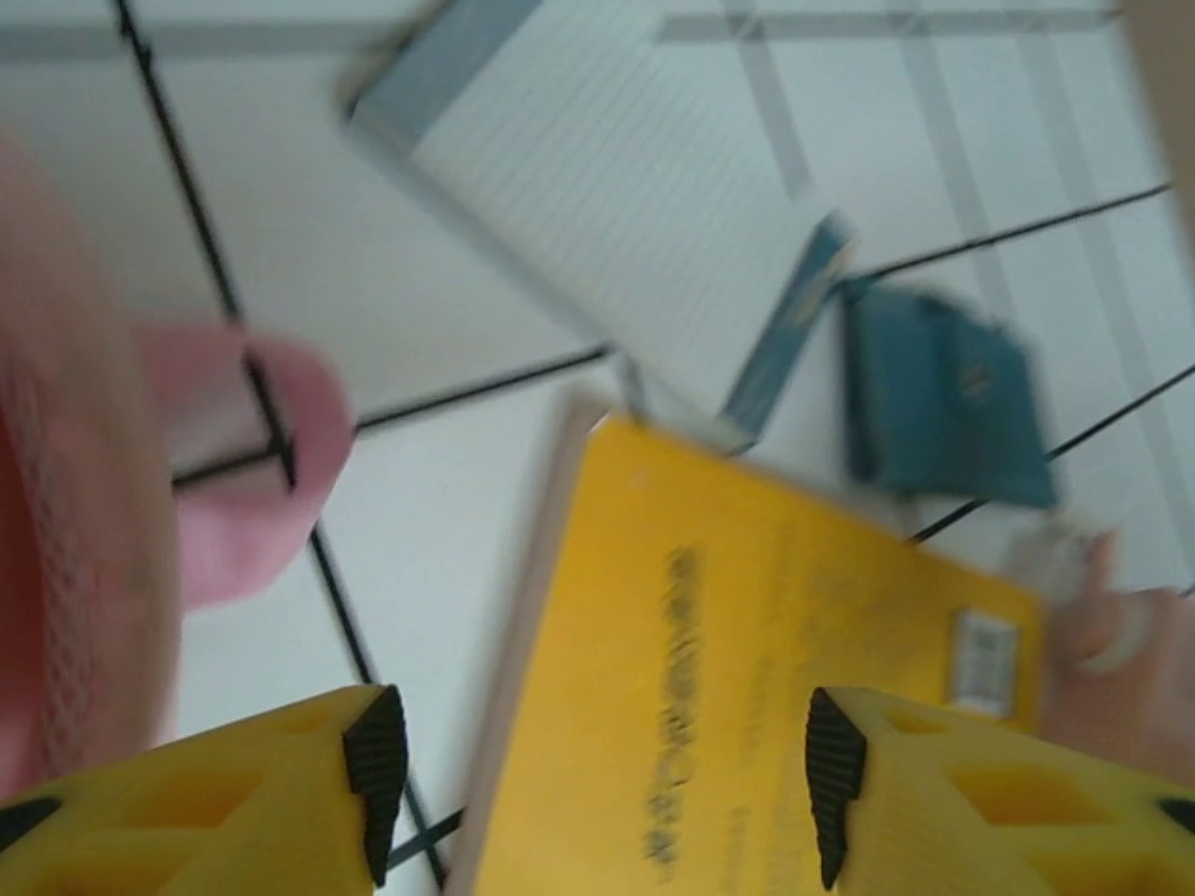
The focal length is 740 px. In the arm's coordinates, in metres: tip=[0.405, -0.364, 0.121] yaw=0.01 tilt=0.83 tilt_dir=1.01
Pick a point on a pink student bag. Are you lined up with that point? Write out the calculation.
Pink student bag: at (105, 559)
Where the gripper would land, going straight down: (390, 668)
Error right in the image ≈ -0.058 m
Error up in the image ≈ 0.022 m
Image right, in the arm's axes = (cos(yaw), sin(yaw)) = (cos(0.01), sin(0.01)) = (1.000, 0.010)
Image up, in the arm's axes = (-sin(yaw), cos(yaw)) = (-0.010, 1.000)
Move = error right × image right + error up × image up = -0.058 × (1.000, 0.010) + 0.022 × (-0.010, 1.000) = (-0.058, 0.021) m
Target = tip + move = (0.405, -0.364) + (-0.058, 0.021) = (0.347, -0.343) m
Distance to move = √((-0.058)² + 0.021²) = 0.062 m
Lined up (within 0.02 m)? 0.062 ≥ 0.02, so no
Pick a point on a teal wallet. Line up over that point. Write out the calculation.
Teal wallet: at (940, 383)
Where the gripper would land, going straight down: (390, 668)
Error right in the image ≈ 0.192 m
Error up in the image ≈ 0.096 m
Image right, in the arm's axes = (cos(yaw), sin(yaw)) = (cos(0.01), sin(0.01)) = (1.000, 0.010)
Image up, in the arm's axes = (-sin(yaw), cos(yaw)) = (-0.010, 1.000)
Move = error right × image right + error up × image up = 0.192 × (1.000, 0.010) + 0.096 × (-0.010, 1.000) = (0.191, 0.098) m
Target = tip + move = (0.405, -0.364) + (0.191, 0.098) = (0.596, -0.266) m
Distance to move = √(0.191² + 0.098²) = 0.215 m
Already lined up (within 0.02 m)? 0.215 ≥ 0.02, so no
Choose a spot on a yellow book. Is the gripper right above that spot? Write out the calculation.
Yellow book: at (695, 592)
Where the gripper would land, going straight down: (390, 668)
Error right in the image ≈ 0.082 m
Error up in the image ≈ 0.019 m
Image right, in the arm's axes = (cos(yaw), sin(yaw)) = (cos(0.01), sin(0.01)) = (1.000, 0.010)
Image up, in the arm's axes = (-sin(yaw), cos(yaw)) = (-0.010, 1.000)
Move = error right × image right + error up × image up = 0.082 × (1.000, 0.010) + 0.019 × (-0.010, 1.000) = (0.082, 0.020) m
Target = tip + move = (0.405, -0.364) + (0.082, 0.020) = (0.487, -0.344) m
Distance to move = √(0.082² + 0.020²) = 0.084 m
Lined up (within 0.02 m)? 0.084 ≥ 0.02, so no
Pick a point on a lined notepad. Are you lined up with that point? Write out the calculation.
Lined notepad: at (579, 139)
Where the gripper would land, going straight down: (390, 668)
Error right in the image ≈ 0.043 m
Error up in the image ≈ 0.150 m
Image right, in the arm's axes = (cos(yaw), sin(yaw)) = (cos(0.01), sin(0.01)) = (1.000, 0.010)
Image up, in the arm's axes = (-sin(yaw), cos(yaw)) = (-0.010, 1.000)
Move = error right × image right + error up × image up = 0.043 × (1.000, 0.010) + 0.150 × (-0.010, 1.000) = (0.041, 0.150) m
Target = tip + move = (0.405, -0.364) + (0.041, 0.150) = (0.446, -0.214) m
Distance to move = √(0.041² + 0.150²) = 0.156 m
Lined up (within 0.02 m)? 0.156 ≥ 0.02, so no
